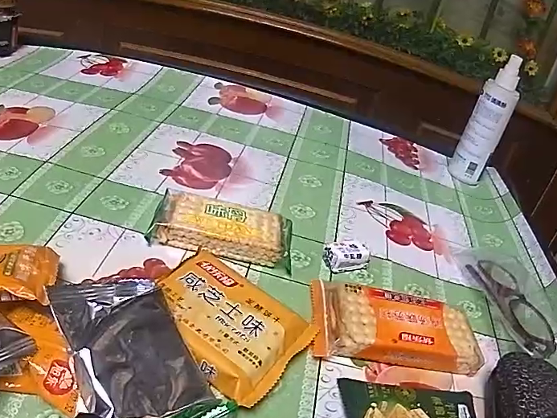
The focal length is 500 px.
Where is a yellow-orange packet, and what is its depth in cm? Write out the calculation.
Position in the image: (239, 325)
Opposite edges: (164, 277), (283, 372)
Apparent size = √((283 - 164)² + (372 - 277)²) = 152 px
Physical size ≈ 9.1 cm
Depth = focal length × physical size / apparent size = 500 × 9.1 / 152 = 29.9 cm
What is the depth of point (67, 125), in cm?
43.4
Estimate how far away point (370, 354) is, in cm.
31.1
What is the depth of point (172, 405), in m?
0.225
